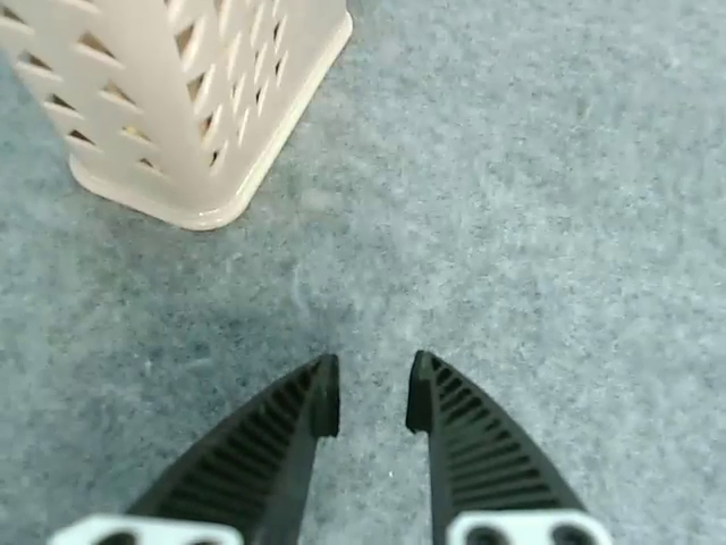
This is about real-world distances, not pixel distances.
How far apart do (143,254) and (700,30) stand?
1.024ft

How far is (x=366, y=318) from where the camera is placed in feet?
0.60

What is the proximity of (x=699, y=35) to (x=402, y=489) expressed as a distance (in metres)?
0.29

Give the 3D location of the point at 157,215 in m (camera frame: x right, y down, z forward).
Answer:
(-0.080, -0.021, 0.189)

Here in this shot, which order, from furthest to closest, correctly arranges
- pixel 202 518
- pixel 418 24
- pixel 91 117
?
pixel 418 24 > pixel 91 117 > pixel 202 518

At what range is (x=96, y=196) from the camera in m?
0.19

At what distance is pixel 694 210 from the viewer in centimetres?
22.4

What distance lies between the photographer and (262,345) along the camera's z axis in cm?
17.3

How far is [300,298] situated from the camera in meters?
0.18

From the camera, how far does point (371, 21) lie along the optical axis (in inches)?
10.04

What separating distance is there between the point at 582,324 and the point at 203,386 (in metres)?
0.14

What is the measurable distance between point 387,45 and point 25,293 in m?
0.19

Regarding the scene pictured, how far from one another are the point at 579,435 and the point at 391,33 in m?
0.20

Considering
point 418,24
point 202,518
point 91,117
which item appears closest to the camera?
point 202,518

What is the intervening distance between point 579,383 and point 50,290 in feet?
0.61

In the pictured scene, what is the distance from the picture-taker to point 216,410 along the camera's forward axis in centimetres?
16.2

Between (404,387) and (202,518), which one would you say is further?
(404,387)

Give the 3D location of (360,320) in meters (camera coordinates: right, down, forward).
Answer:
(-0.005, 0.017, 0.181)

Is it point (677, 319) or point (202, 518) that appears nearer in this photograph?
point (202, 518)

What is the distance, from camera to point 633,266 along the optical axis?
0.678 ft

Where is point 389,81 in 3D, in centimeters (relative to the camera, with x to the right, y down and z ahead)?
(0.7, -8.9, 23.7)

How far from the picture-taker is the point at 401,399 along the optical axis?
17.0cm

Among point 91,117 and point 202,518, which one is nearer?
point 202,518
